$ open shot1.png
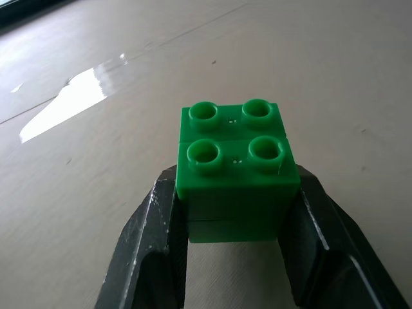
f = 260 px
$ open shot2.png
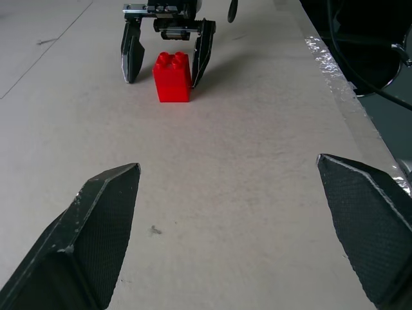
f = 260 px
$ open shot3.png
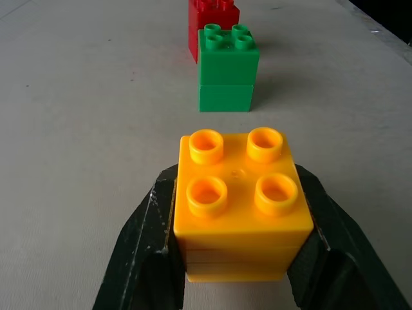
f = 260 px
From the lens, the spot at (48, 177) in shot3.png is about 11.6 centimeters away.
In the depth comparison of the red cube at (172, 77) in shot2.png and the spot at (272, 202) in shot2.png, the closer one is the spot at (272, 202) in shot2.png.
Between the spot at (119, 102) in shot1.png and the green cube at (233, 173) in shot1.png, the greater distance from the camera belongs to the spot at (119, 102) in shot1.png.
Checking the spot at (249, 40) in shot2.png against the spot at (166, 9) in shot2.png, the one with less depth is the spot at (166, 9) in shot2.png.
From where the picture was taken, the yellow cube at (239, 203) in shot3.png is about 6.4 centimeters away.
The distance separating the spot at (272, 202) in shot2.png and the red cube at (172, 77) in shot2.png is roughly 14.7 centimeters.
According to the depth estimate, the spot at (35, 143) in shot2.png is 24.0 centimeters from the camera.
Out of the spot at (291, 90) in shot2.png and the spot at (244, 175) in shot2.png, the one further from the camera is the spot at (291, 90) in shot2.png.
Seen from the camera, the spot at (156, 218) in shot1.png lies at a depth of 6.2 centimeters.
